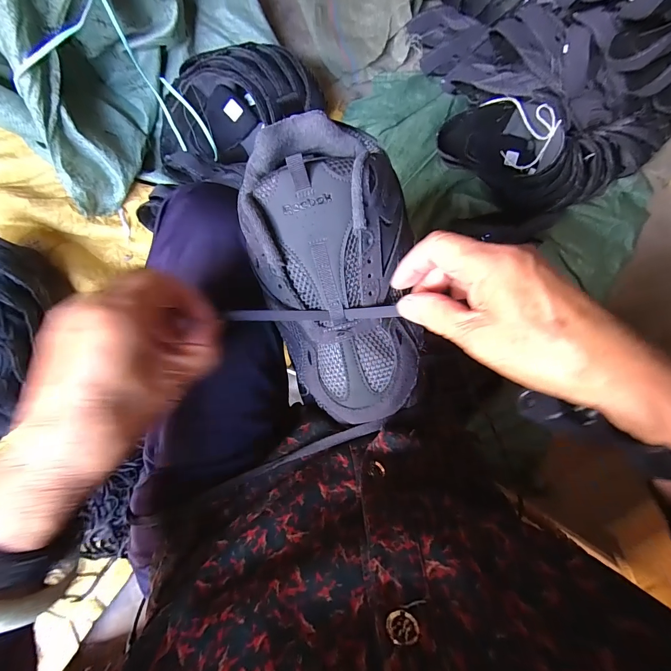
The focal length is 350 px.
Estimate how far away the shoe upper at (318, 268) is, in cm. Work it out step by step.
Endpoints: (292, 115), (384, 418)
Real size ≈ 24.1 cm
Size in pixels = sqrt((384 - 292)^2 + (418 - 115)^2) = 317 px
Distance = focal length * real size / size in pixels = 350 * 24.1 / 317 = 26.6 cm
